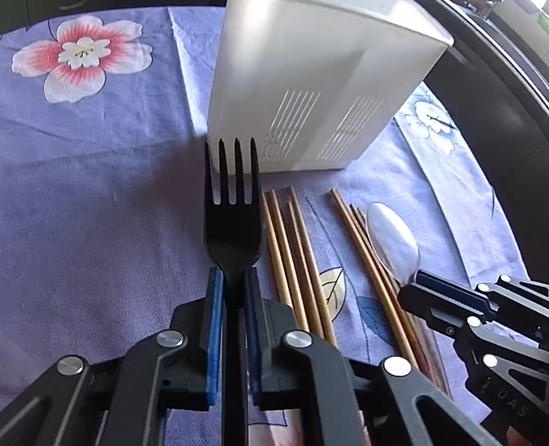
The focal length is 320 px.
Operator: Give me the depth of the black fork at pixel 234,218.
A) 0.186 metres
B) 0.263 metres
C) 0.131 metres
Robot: C
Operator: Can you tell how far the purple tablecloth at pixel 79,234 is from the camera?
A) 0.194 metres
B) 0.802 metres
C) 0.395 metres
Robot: A
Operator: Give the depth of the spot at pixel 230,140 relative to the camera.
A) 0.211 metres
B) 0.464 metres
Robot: A
